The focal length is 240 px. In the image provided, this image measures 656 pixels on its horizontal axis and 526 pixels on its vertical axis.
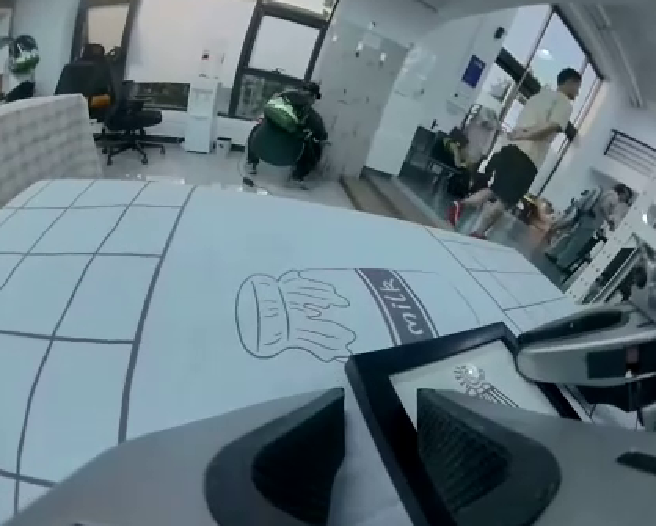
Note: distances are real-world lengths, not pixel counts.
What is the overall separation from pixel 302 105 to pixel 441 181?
8.343ft

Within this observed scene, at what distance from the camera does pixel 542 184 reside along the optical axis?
14.122 feet

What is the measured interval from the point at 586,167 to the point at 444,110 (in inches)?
173.24

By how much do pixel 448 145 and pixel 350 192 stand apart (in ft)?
5.155

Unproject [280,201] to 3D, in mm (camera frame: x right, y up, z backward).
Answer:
(-53, 67, -262)

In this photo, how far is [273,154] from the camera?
2.279 metres

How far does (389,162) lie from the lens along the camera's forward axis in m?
3.065

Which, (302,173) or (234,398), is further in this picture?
(302,173)

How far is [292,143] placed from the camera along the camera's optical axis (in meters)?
2.234

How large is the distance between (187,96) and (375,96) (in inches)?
99.28

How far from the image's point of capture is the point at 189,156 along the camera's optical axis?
2.584 m

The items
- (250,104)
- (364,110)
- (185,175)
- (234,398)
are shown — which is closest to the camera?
(234,398)

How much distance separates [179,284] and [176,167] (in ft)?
9.199

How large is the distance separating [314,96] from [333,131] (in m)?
0.680

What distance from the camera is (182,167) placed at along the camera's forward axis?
231.4cm

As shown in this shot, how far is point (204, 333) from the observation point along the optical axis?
0.387 ft

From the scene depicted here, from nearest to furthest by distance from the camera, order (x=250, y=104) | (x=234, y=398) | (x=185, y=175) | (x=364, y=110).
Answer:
(x=234, y=398)
(x=185, y=175)
(x=364, y=110)
(x=250, y=104)

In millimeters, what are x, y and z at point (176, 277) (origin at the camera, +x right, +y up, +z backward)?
(-94, -8, -141)

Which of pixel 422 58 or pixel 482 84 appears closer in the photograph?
pixel 422 58

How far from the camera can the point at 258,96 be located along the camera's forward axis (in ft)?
9.808

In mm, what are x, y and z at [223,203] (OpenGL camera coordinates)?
(-100, 57, -224)

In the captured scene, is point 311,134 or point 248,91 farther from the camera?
point 248,91

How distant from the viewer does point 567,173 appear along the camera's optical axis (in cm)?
384.6
